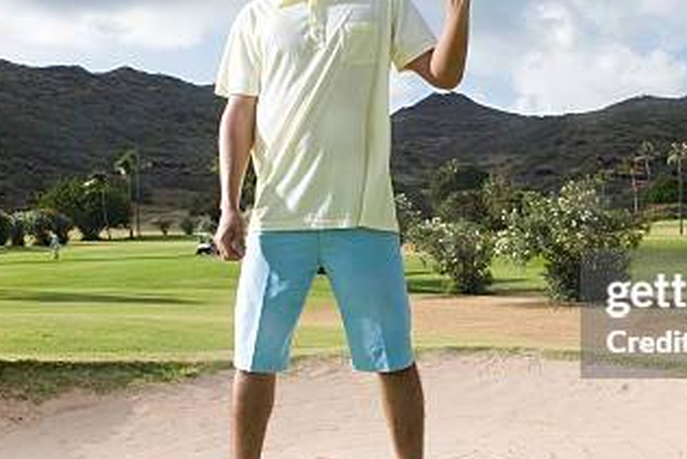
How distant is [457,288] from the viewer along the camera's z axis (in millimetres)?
33696

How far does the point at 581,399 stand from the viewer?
1201cm

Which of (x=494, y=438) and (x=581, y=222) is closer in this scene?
(x=494, y=438)

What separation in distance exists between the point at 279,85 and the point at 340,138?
16.0 inches

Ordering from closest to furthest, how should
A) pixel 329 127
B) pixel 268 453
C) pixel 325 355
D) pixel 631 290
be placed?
pixel 329 127 < pixel 268 453 < pixel 325 355 < pixel 631 290

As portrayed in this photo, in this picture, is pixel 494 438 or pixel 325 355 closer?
pixel 494 438

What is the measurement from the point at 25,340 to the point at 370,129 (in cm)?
1077

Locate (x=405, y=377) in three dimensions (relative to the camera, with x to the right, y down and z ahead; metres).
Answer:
(0.29, 0.68, 4.71)

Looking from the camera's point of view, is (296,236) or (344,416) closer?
(296,236)

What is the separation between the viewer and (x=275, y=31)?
4687 millimetres

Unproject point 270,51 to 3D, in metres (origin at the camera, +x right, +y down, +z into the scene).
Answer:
(-0.33, -0.82, 4.71)

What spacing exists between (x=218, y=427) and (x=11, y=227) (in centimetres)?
6694

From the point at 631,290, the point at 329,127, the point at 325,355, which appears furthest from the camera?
the point at 631,290

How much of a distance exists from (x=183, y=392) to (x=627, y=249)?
1913 centimetres

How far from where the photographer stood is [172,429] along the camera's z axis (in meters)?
10.9

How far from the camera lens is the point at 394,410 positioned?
4.77 m

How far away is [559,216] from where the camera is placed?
92.4 feet

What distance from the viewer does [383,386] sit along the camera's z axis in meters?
4.75

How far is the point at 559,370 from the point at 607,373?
0.70 m

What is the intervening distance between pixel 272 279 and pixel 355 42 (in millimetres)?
1133

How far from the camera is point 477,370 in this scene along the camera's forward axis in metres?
13.3

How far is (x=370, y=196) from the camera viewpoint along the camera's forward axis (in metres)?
4.52

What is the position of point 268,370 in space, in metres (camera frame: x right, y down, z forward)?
(-0.34, 0.65, 4.82)
